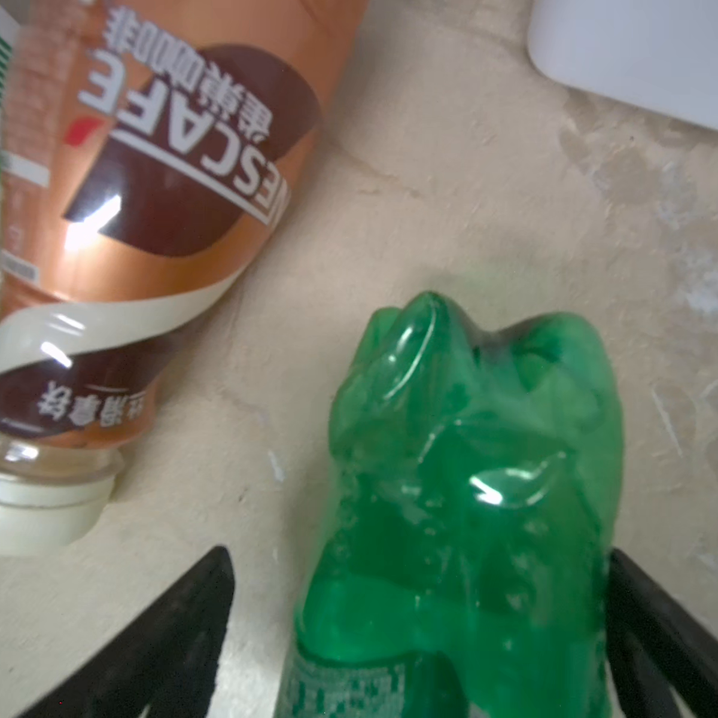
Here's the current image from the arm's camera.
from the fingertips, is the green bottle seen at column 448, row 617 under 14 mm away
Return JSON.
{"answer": false}

